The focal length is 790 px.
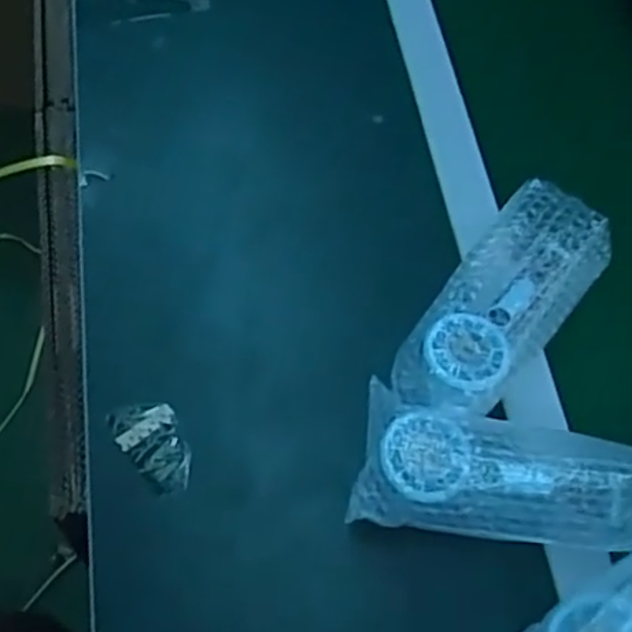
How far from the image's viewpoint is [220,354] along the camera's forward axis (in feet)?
2.037

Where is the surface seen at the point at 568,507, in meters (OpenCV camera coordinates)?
(0.149, 0.114, 0.472)

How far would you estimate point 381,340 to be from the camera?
58.5 cm

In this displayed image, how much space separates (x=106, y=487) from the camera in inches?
22.19

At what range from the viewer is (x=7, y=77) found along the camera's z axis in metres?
1.437

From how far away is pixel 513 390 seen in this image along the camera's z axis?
56.2 cm

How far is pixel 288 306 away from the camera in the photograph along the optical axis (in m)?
0.637

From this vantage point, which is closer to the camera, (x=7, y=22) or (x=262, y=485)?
(x=262, y=485)

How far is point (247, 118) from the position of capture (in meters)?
0.725

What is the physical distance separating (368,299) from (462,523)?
0.190 m

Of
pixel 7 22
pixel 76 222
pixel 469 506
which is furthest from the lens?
pixel 7 22

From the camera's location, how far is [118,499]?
560 millimetres

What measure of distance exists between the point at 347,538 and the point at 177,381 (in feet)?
0.585

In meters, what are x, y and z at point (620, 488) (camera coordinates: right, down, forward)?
(0.175, 0.100, 0.460)

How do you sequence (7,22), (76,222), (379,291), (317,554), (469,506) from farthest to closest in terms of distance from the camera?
(7,22)
(76,222)
(379,291)
(317,554)
(469,506)

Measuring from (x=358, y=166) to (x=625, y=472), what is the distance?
322 mm

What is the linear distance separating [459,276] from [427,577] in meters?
0.203

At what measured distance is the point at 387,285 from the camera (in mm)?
600

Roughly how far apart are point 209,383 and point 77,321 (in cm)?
12.4

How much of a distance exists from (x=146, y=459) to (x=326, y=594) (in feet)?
0.508

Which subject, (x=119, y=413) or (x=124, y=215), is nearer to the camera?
(x=119, y=413)

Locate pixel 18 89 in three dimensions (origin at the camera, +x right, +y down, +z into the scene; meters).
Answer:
(-0.547, -0.416, 1.450)

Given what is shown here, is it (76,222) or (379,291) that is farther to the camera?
(76,222)
